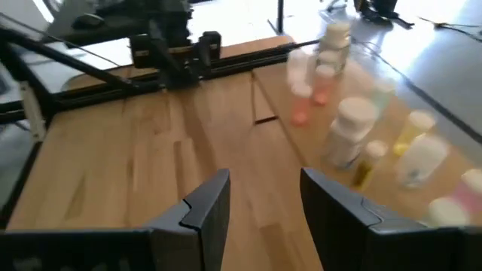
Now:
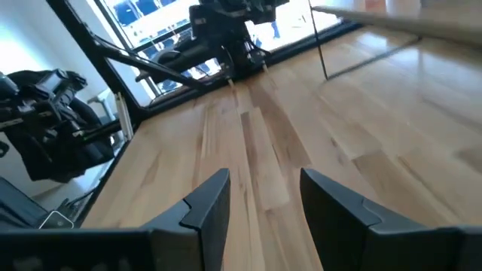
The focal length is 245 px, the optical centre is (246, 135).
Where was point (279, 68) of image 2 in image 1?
[214, 87]
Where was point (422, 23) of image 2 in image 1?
hidden
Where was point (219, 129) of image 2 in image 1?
[151, 159]
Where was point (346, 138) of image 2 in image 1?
[260, 203]
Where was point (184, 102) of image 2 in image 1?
[110, 100]
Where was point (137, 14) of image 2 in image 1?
out of view
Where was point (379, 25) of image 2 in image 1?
hidden
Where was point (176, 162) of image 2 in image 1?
[105, 192]
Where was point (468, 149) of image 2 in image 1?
hidden
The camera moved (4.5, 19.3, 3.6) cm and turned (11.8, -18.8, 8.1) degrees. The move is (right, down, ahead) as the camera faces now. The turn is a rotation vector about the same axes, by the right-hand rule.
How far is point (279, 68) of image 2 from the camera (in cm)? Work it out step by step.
Match in image 1: (214, 87)
Lens distortion: small
Without the rotation = (214, 87) rotated by (-11.8, 18.8, -8.1) degrees = (292, 137)
Parallax in y = 137 - 68 = 69 px
Pixels from centre = 137 - 135 = 2 px
Depth = (focal length * move down - pixels from centre * move ahead) / parallax = (245 * 19.3 - 2 * 3.6) / 69 = (4728.5 - 7.2) / 69 = 4721.3 / 69 = 68.4 cm
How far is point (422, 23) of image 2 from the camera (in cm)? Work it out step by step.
Match in image 1: hidden, so can't triangulate
Estimated depth ~ 49.4 cm
